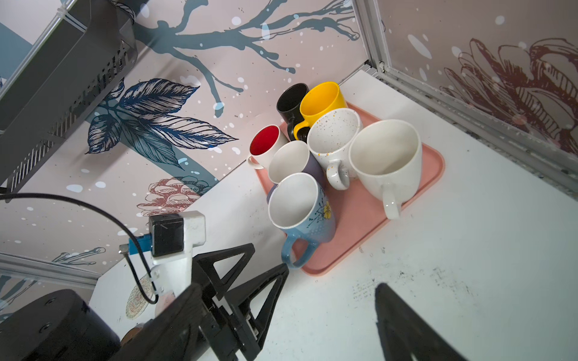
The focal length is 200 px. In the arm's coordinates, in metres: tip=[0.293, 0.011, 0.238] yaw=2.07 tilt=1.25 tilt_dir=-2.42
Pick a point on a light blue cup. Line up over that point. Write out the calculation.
Light blue cup: pixel (292, 205)
Going straight down, the gripper lands at: (391, 334)
Error right in the picture: about -0.085 m
Error up in the picture: about 0.159 m
Picture right, in the arm's axes = (cos(yaw), sin(yaw)) = (cos(2.07), sin(2.07)) = (-0.479, 0.878)
Picture up, in the arm's axes = (-sin(yaw), cos(yaw)) = (-0.878, -0.479)
Move = error right * picture right + error up * picture up = -0.085 * (-0.479, 0.878) + 0.159 * (-0.878, -0.479) = (-0.099, -0.151) m
Goal = tip + move = (0.293, 0.011) + (-0.099, -0.151) = (0.194, -0.140) m
Distance to move = sqrt((-0.099)^2 + (-0.151)^2) = 0.181 m
Lined up to begin with (within 0.02 m)? 0.181 >= 0.02, so no
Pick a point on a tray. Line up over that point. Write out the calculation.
Tray: pixel (360, 221)
Going straight down, the gripper lands at: (391, 334)
Error right in the picture: about -0.001 m
Error up in the picture: about 0.137 m
Picture right, in the arm's axes = (cos(yaw), sin(yaw)) = (cos(2.07), sin(2.07)) = (-0.479, 0.878)
Picture up, in the arm's axes = (-sin(yaw), cos(yaw)) = (-0.878, -0.479)
Move = error right * picture right + error up * picture up = -0.001 * (-0.479, 0.878) + 0.137 * (-0.878, -0.479) = (-0.120, -0.067) m
Goal = tip + move = (0.293, 0.011) + (-0.120, -0.067) = (0.173, -0.056) m
Distance to move = sqrt((-0.120)^2 + (-0.067)^2) = 0.137 m
Lined up to begin with (within 0.02 m)? 0.137 >= 0.02, so no
